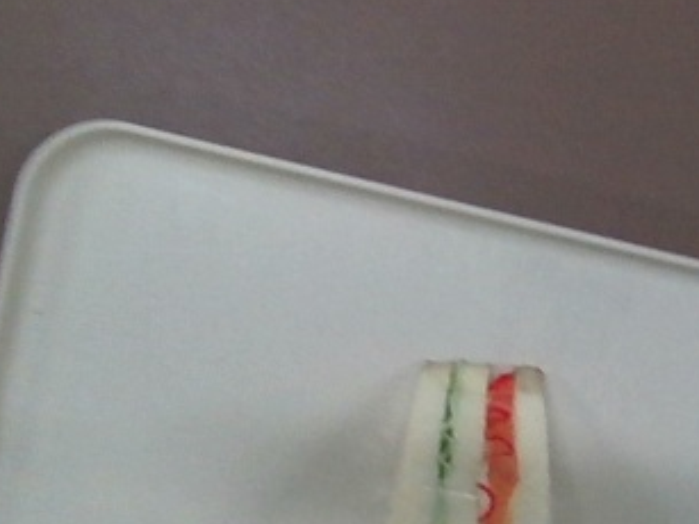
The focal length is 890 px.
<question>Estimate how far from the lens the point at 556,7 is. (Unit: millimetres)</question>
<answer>~342mm</answer>
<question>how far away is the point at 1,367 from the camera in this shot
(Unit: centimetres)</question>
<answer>~35.6cm</answer>
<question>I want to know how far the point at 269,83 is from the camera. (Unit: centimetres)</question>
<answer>~35.0cm</answer>
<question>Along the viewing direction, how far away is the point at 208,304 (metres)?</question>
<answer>~0.351m</answer>
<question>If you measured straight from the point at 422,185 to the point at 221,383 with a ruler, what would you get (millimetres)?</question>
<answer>~109mm</answer>
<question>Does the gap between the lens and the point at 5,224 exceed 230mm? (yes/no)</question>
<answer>yes</answer>
